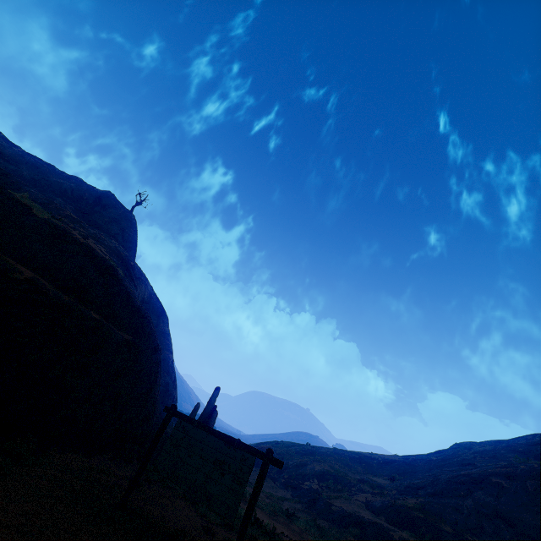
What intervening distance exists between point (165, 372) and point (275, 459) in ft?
90.6

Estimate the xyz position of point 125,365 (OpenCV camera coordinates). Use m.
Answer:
(-5.87, 3.85, 10.95)

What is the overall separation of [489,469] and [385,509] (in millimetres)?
9706

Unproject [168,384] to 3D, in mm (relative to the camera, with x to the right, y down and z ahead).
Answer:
(-10861, 12123, 28844)

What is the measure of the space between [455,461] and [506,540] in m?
17.0

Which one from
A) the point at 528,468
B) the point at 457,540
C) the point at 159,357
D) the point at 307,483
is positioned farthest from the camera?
the point at 307,483

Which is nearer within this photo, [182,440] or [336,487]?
[182,440]

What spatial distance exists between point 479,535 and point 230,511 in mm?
20796

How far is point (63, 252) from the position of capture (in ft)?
38.4

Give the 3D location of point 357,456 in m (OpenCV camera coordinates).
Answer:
(12.36, 26.47, 38.59)

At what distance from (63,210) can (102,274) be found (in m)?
11.8

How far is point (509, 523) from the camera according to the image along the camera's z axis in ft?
55.8

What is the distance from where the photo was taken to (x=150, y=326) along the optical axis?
13953mm

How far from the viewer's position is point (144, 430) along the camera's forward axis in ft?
37.4

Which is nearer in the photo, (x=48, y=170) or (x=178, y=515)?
(x=178, y=515)

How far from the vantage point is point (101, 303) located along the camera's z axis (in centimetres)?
1228

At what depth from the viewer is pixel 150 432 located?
39.1 feet

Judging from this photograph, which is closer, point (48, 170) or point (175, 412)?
point (175, 412)

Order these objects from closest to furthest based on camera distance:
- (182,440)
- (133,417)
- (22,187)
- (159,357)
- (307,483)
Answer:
(182,440), (133,417), (159,357), (22,187), (307,483)

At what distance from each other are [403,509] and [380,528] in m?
3.47

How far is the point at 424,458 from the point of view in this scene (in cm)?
3544

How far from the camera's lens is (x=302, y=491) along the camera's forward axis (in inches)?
954

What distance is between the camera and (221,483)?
5.79 meters
